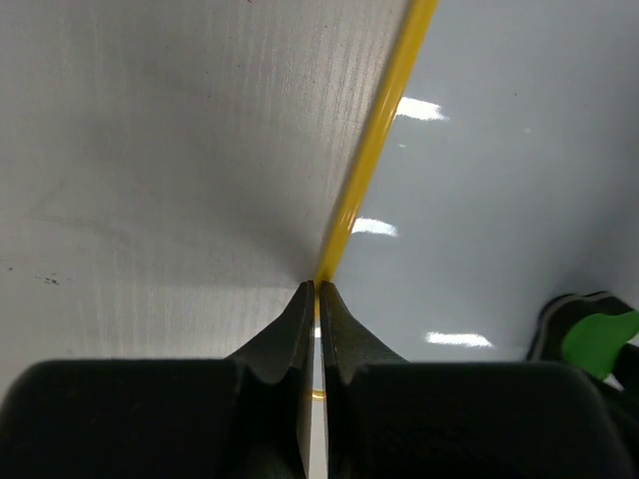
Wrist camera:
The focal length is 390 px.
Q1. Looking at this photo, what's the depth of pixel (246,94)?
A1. 12 centimeters.

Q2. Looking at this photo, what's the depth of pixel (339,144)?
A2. 13 centimeters.

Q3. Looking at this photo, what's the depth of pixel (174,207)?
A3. 13 centimeters.

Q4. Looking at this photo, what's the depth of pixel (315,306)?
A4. 13 centimeters.

